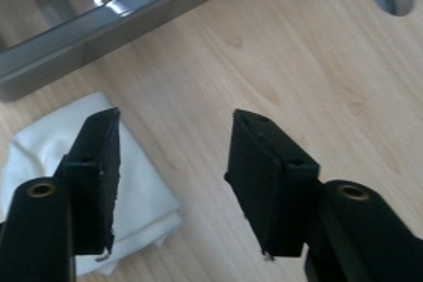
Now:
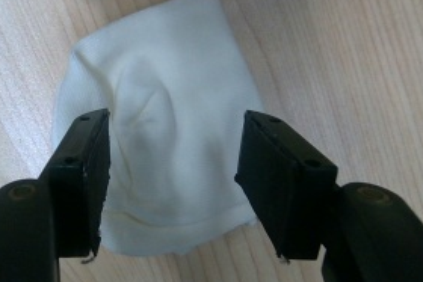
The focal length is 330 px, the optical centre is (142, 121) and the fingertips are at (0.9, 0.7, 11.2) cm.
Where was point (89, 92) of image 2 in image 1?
[26, 167]
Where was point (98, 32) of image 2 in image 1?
[27, 127]
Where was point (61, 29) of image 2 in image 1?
[1, 132]
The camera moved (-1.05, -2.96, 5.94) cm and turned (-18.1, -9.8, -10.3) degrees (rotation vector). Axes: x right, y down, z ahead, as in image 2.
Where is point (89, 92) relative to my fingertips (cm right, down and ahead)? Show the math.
Same point in image 1: (26, 167)
Lens distortion: small
Corrected for the turn = (26, 167) rotated by (18.1, 9.8, 10.3) degrees = (88, 46)
Shift in y = 46 - 92 = -46 px
Pixels from centre = 46 - 121 = -75 px
Depth = (focal length * move down - pixels from centre * move ahead) / shift = (330 * (-2.96) - (-75) * 5.94) / (-46) = (-976.8 - (-445.5)) / (-46) = -531.3 / (-46) = 11.5 cm
Right of the camera = (x - centre x) * depth / focal length = (89 - 142) * 11.5 / 330 = -1.8 cm
Down from the camera = (y - centre y) * depth / focal length = (92 - 121) * 11.5 / 330 = -1.0 cm
Offset = (right, down, depth) - fingertips = (-1.8, -1.0, 11.5) - (0.9, 0.7, 11.2) = (-2.7, -1.7, 0.3) cm
Between the fingers? maybe
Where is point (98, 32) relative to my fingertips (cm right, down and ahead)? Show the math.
Same point in image 1: (27, 127)
Lens distortion: small
Corrected for the turn = (27, 127) rotated by (18.1, 9.8, 10.3) degrees = (93, 6)
Shift in y = 6 - 32 = -26 px
Pixels from centre = 6 - 121 = -115 px
Depth = (focal length * move down - pixels from centre * move ahead) / shift = (330 * (-2.96) - (-115) * 5.94) / (-26) = (-976.8 - (-683.1)) / (-26) = -293.7 / (-26) = 11.3 cm
Right of the camera = (x - centre x) * depth / focal length = (98 - 142) * 11.3 / 330 = -1.5 cm
Down from the camera = (y - centre y) * depth / focal length = (32 - 121) * 11.3 / 330 = -3.0 cm
Offset = (right, down, depth) - fingertips = (-1.5, -3.0, 11.3) - (0.9, 0.7, 11.2) = (-2.4, -3.7, 0.1) cm
Between the fingers? no
